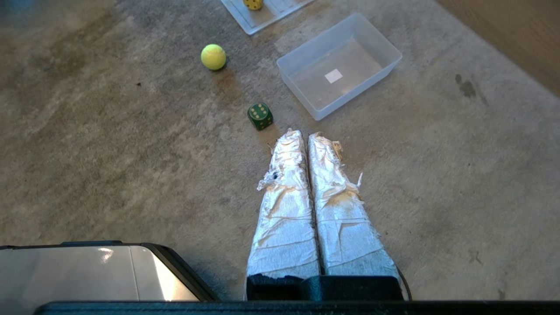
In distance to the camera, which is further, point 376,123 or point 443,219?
point 376,123

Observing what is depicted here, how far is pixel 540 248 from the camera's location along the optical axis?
614mm

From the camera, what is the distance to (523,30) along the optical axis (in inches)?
30.81

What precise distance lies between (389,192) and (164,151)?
561 mm

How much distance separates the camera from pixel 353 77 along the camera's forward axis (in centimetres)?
75.4

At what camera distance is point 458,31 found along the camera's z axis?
0.79m

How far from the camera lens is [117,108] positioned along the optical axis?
0.76m

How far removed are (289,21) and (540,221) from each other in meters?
0.81

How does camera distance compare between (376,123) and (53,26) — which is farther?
(53,26)

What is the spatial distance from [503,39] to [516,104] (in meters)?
0.20

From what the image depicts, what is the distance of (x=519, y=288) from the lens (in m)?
0.59

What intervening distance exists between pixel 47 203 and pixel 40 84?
359 millimetres

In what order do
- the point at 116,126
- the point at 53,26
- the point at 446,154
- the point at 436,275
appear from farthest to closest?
the point at 53,26, the point at 116,126, the point at 446,154, the point at 436,275

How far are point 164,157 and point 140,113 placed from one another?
15.2 centimetres

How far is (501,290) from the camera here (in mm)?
592

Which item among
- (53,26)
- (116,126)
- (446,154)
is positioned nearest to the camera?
(446,154)

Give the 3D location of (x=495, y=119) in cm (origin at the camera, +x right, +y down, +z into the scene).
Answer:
(54.0, -10.0, 70.4)

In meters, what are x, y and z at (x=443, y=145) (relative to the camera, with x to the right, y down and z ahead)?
(0.398, -0.032, 0.688)

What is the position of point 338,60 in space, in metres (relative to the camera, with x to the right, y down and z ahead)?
(0.156, -0.272, 0.772)

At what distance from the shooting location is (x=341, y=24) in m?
0.73

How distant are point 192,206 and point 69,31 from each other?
0.69 meters

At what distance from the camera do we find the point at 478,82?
0.74m

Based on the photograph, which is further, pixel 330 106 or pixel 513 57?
pixel 513 57
